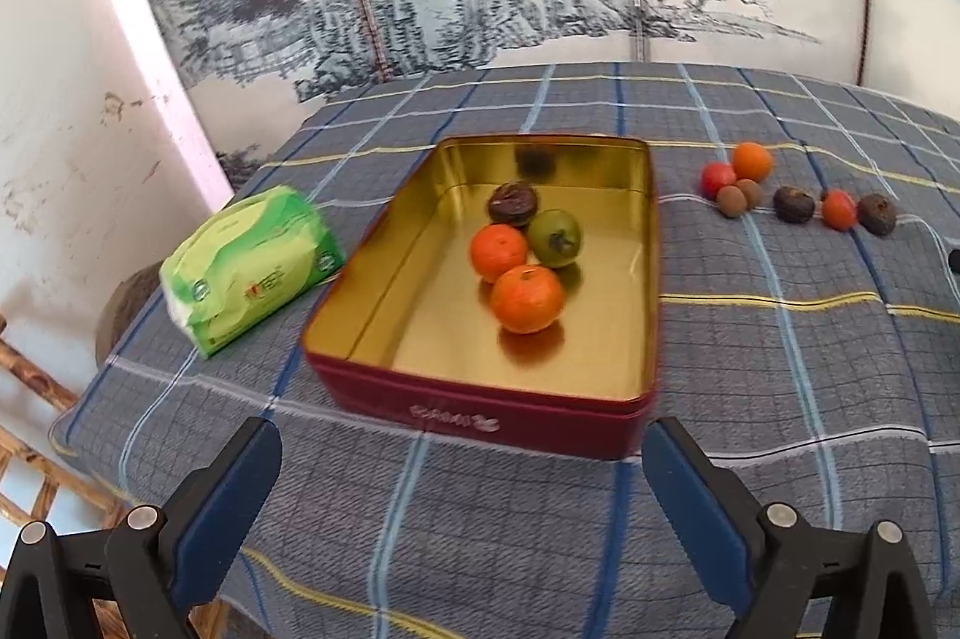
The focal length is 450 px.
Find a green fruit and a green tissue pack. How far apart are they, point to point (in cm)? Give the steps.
Green fruit: pixel (556, 234), depth ≈ 27.8 cm
Green tissue pack: pixel (268, 247), depth ≈ 30.2 cm
Gap across the image ≈ 19.9 cm
Depth gap = 30.2 - 27.8 = 2.4 cm
Distance = sqrt(gap across the image^2 + depth gap^2) = sqrt(19.9^2 + 2.4^2) = 20.0 cm
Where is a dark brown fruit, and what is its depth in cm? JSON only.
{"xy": [791, 200], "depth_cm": 28.2}
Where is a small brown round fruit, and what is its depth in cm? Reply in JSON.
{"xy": [730, 200], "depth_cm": 29.8}
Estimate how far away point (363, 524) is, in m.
0.196
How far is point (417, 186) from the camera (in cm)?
33.8
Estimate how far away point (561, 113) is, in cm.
49.1
